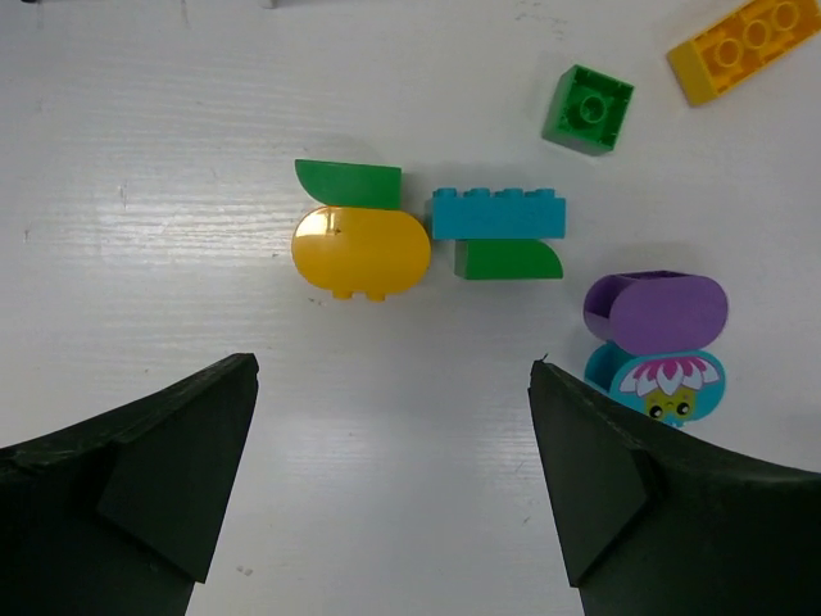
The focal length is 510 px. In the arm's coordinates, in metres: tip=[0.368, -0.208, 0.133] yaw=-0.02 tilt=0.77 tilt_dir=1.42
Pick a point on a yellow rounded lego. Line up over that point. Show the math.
Yellow rounded lego: at (349, 250)
Where the gripper would land: (371, 315)
Offset right in the picture ≈ -0.012 m
Offset up in the picture ≈ 0.034 m
Picture right, in the arm's axes = (cos(yaw), sin(yaw)) = (cos(-0.02), sin(-0.02)) = (1.000, -0.020)
Picture up, in the arm's axes = (-sin(yaw), cos(yaw)) = (0.020, 1.000)
Move = offset right · picture right + offset up · picture up = -0.012 · (1.000, -0.020) + 0.034 · (0.020, 1.000) = (-0.011, 0.034) m
Goal = tip + move = (0.368, -0.208) + (-0.011, 0.034) = (0.357, -0.174) m
Length of the move = √((-0.011)² + 0.034²) = 0.036 m
Lined up before moving (within 0.02 m)? 0.036 ≥ 0.02, so no
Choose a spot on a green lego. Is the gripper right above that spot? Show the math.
Green lego: at (592, 102)
Where the gripper would land: (371, 315)
Offset right in the picture ≈ 0.105 m
Offset up in the picture ≈ 0.107 m
Picture right, in the arm's axes = (cos(yaw), sin(yaw)) = (cos(-0.02), sin(-0.02)) = (1.000, -0.020)
Picture up, in the arm's axes = (-sin(yaw), cos(yaw)) = (0.020, 1.000)
Move = offset right · picture right + offset up · picture up = 0.105 · (1.000, -0.020) + 0.107 · (0.020, 1.000) = (0.107, 0.105) m
Goal = tip + move = (0.368, -0.208) + (0.107, 0.105) = (0.475, -0.103) m
Length of the move = √(0.107² + 0.105²) = 0.150 m
Lined up (within 0.02 m)? 0.150 ≥ 0.02, so no
